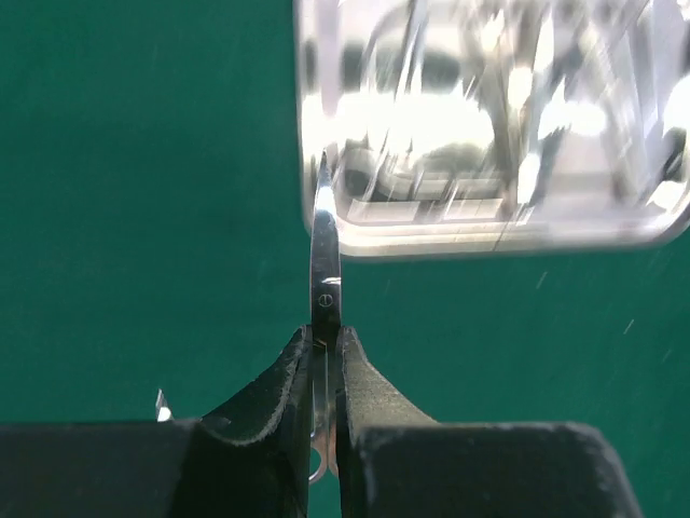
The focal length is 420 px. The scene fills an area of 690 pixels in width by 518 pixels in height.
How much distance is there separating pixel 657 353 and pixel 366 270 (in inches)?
8.63

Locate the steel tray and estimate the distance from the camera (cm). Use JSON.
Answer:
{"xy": [430, 240], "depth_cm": 25.4}

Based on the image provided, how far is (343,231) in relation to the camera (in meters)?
0.246

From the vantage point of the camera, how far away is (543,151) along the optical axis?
0.811 ft

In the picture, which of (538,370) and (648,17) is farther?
(538,370)

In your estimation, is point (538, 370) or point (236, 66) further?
point (538, 370)

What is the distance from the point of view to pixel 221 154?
0.230m

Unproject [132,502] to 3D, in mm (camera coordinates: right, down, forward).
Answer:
(-15, 17, 29)

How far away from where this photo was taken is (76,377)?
0.254 m

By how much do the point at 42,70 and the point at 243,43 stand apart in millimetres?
102

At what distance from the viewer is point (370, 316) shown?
0.264 m

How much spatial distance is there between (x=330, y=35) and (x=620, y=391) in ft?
1.000

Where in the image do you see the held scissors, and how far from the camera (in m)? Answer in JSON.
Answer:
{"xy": [325, 260], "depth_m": 0.136}

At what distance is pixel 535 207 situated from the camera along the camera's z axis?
0.255 metres

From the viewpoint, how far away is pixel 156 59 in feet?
0.705

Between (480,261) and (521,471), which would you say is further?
(480,261)

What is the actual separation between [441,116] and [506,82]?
41 mm

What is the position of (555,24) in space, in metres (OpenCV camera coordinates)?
(0.113, -0.132, 0.230)

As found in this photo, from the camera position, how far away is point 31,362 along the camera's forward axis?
0.816ft
